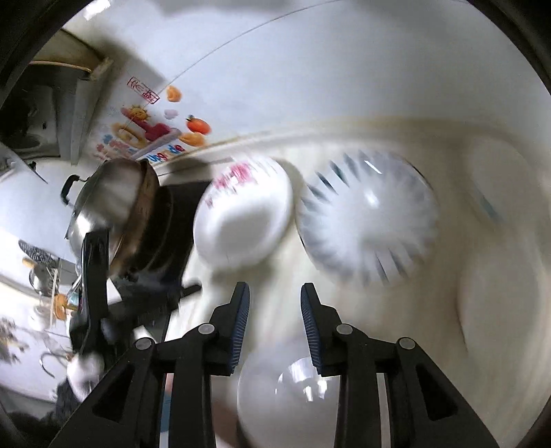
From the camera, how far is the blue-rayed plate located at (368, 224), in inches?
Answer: The camera is 9.7 inches from the blue-rayed plate located at (368, 224).
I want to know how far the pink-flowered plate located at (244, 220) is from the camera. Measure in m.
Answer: Maybe 0.361 meters.
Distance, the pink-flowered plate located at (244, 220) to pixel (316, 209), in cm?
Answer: About 12.9 centimeters, straight-line.
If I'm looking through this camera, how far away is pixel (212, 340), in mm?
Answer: It's roughly 70 millimeters from the lens.
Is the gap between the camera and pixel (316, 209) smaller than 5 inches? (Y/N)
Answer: N
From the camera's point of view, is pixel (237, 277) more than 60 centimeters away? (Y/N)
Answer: N
